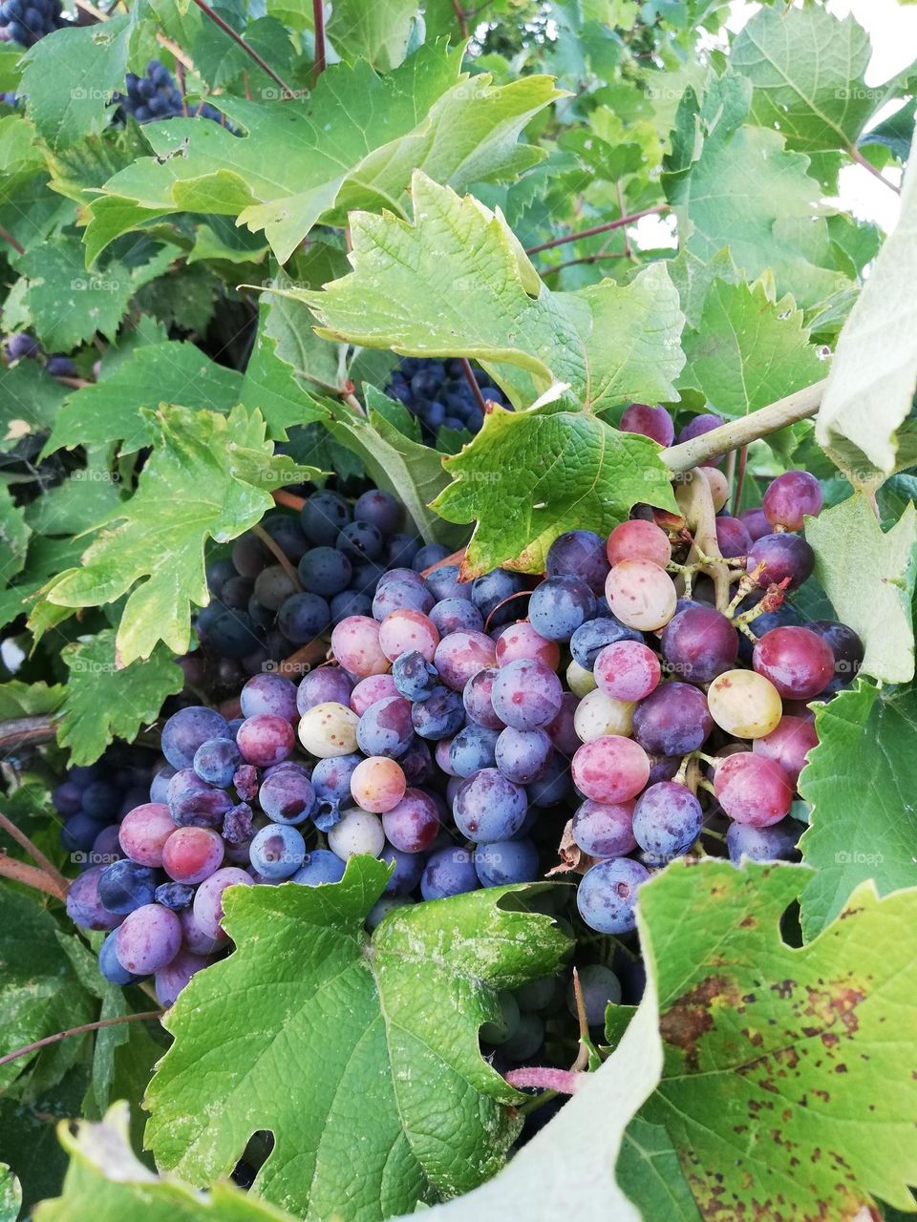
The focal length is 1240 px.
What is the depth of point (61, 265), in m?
0.432
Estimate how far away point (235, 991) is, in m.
0.270
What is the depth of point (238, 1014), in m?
0.269
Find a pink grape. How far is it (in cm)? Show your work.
Position in the image: (752, 790)
Edges: (716, 765), (785, 812)
Size in pixels = √((785 - 716)² + (812 - 765)²) = 83 px
Real size ≈ 1.7 cm
Depth = focal length · real size / size in pixels = 1240 · 1.7 / 83 = 25.4 cm
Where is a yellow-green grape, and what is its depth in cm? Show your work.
Position in the image: (745, 704)
Edges: (708, 688), (779, 720)
Size in pixels = √((779 - 708)² + (720 - 688)²) = 78 px
Real size ≈ 1.6 cm
Depth = focal length · real size / size in pixels = 1240 · 1.6 / 78 = 25.4 cm
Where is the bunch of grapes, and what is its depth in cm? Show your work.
Position in the image: (441, 395)
Edges: (390, 380), (506, 406)
Size in pixels = √((506 - 390)² + (406 - 380)²) = 119 px
Real size ≈ 4.2 cm
Depth = focal length · real size / size in pixels = 1240 · 4.2 / 119 = 43.8 cm
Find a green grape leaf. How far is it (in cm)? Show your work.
Position in the image: (328, 148)
Edges: (93, 206), (555, 93)
Size in pixels = √((555 - 93)² + (206 - 93)²) = 476 px
Real size ≈ 13.6 cm
Depth = focal length · real size / size in pixels = 1240 · 13.6 / 476 = 35.4 cm
